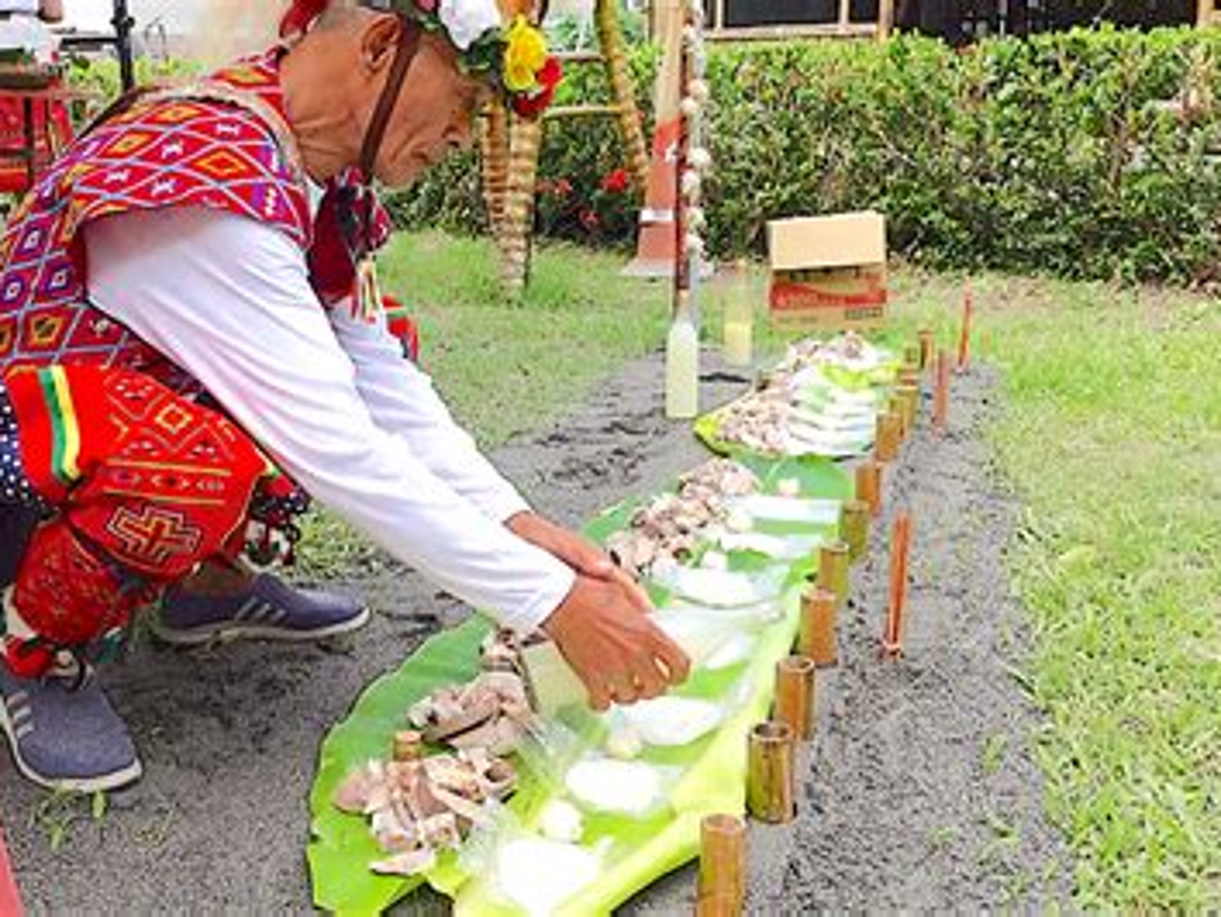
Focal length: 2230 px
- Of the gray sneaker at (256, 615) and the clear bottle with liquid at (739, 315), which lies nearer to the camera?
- The gray sneaker
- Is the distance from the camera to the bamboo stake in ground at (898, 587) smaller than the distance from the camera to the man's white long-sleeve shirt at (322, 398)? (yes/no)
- No
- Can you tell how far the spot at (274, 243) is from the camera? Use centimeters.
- ~246.0cm
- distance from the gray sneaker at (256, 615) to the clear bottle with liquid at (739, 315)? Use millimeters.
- ~2153mm
